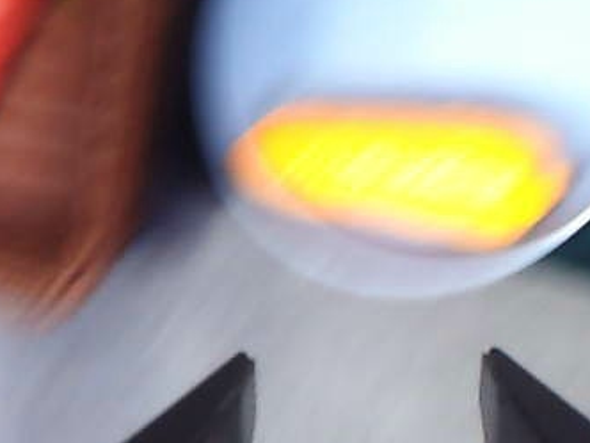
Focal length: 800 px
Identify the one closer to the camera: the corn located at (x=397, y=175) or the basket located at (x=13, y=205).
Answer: The corn
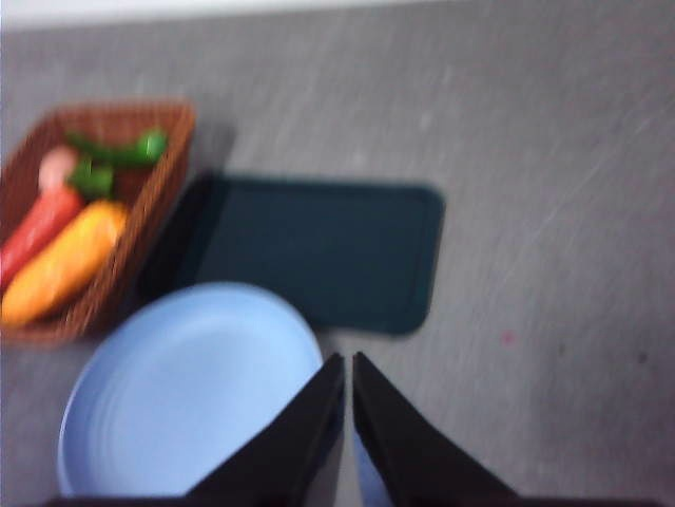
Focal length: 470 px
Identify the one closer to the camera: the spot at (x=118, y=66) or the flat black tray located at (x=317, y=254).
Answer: The flat black tray located at (x=317, y=254)
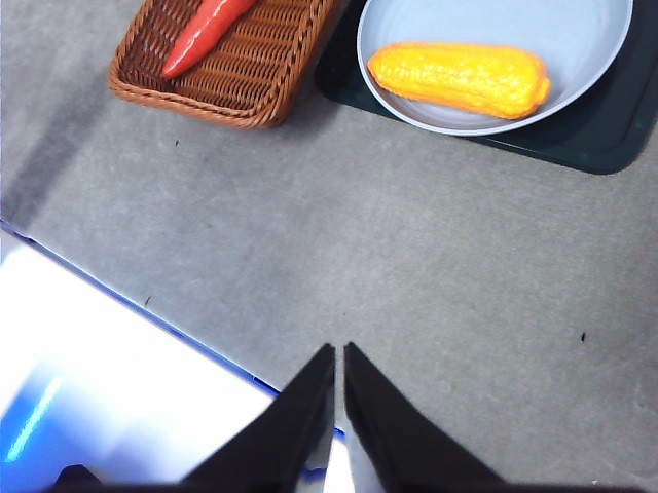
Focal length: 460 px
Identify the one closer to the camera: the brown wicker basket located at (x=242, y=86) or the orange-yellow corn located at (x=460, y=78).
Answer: The orange-yellow corn
